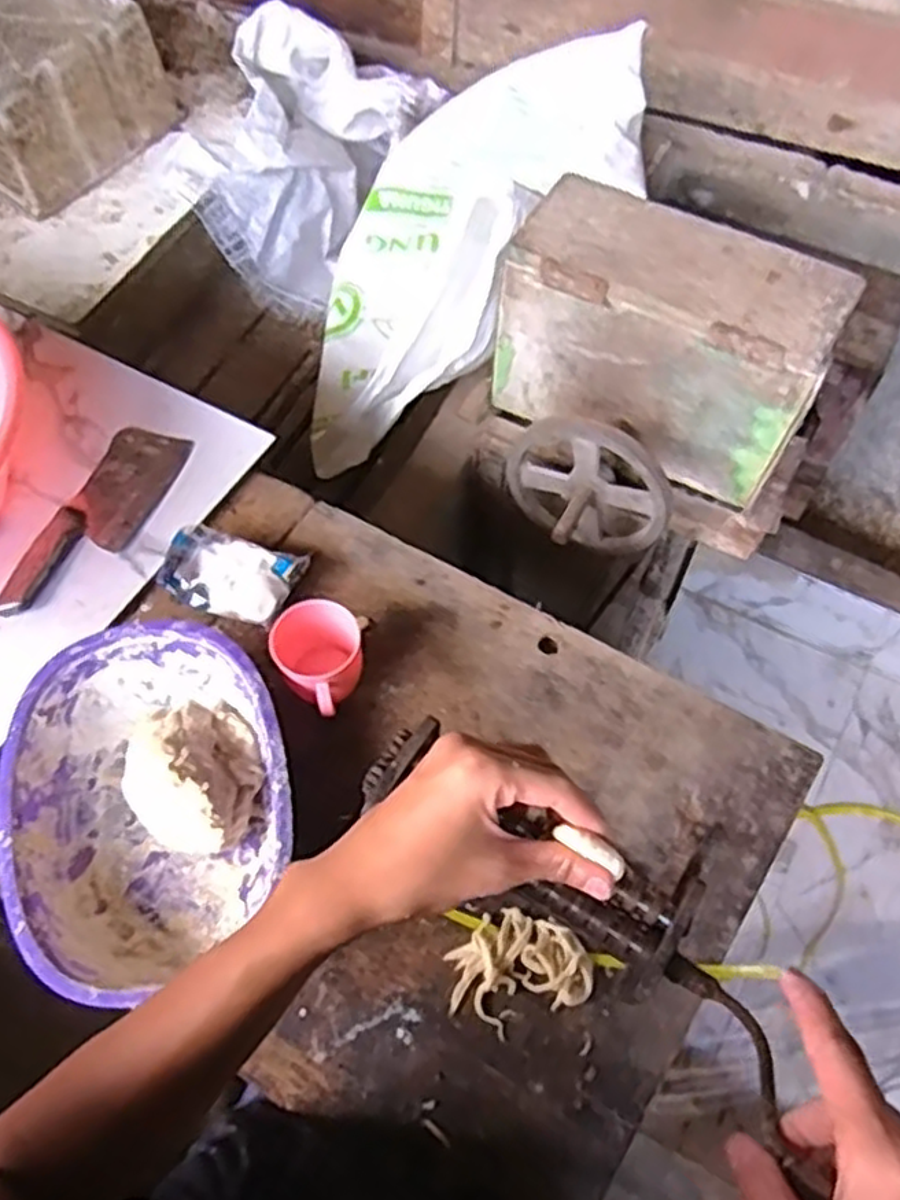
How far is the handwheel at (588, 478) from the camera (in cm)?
100.1
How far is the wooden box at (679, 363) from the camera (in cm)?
98.7
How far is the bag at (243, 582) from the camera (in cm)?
80.0
